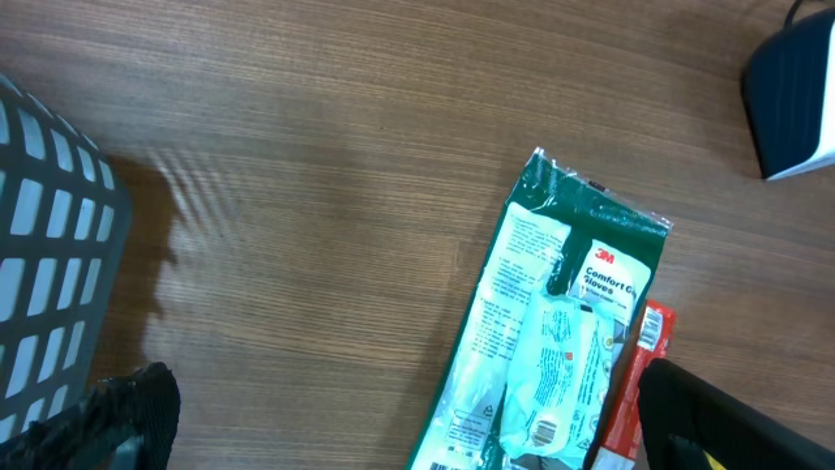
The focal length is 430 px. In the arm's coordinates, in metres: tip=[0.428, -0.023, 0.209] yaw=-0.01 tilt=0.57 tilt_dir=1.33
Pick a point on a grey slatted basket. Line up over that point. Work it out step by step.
Grey slatted basket: pixel (65, 197)
Where the gripper would land: (373, 311)
Offset right in the picture ≈ -0.154 m
Offset up in the picture ≈ 0.062 m
Picture right, in the arm's axes = (cos(yaw), sin(yaw)) = (cos(-0.01), sin(-0.01)) = (1.000, -0.010)
Picture up, in the arm's axes = (-sin(yaw), cos(yaw)) = (0.010, 1.000)
Move = offset right × picture right + offset up × picture up = -0.154 × (1.000, -0.010) + 0.062 × (0.010, 1.000) = (-0.153, 0.064) m
Target = tip + move = (0.428, -0.023) + (-0.153, 0.064) = (0.275, 0.041) m
Length of the move = √((-0.153)² + 0.064²) = 0.166 m
Already lined up (within 0.02 m)? 0.166 ≥ 0.02, so no
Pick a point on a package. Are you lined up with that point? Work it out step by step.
Package: pixel (576, 248)
Where the gripper would land: (373, 311)
Offset right in the picture ≈ 0.154 m
Offset up in the picture ≈ 0.048 m
Picture right, in the arm's axes = (cos(yaw), sin(yaw)) = (cos(-0.01), sin(-0.01)) = (1.000, -0.010)
Picture up, in the arm's axes = (-sin(yaw), cos(yaw)) = (0.010, 1.000)
Move = offset right × picture right + offset up × picture up = 0.154 × (1.000, -0.010) + 0.048 × (0.010, 1.000) = (0.154, 0.046) m
Target = tip + move = (0.428, -0.023) + (0.154, 0.046) = (0.582, 0.023) m
Length of the move = √(0.154² + 0.046²) = 0.161 m
Lined up (within 0.02 m)? 0.161 ≥ 0.02, so no
